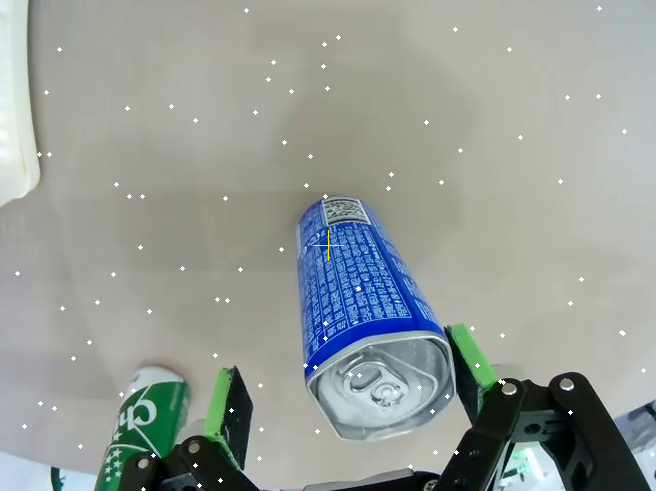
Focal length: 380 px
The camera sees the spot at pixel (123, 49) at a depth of 17 cm.
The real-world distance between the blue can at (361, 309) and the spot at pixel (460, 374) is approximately 4 cm.
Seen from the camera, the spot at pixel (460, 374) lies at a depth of 13 cm.
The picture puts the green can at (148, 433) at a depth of 21 cm.
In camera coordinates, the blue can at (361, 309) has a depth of 13 cm.
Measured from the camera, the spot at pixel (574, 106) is 20 cm away.
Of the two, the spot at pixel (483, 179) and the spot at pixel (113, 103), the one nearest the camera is the spot at pixel (113, 103).
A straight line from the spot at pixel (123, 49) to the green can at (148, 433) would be 24 cm long.
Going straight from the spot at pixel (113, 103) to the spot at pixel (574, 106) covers 29 cm.
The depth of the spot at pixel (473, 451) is 8 cm.
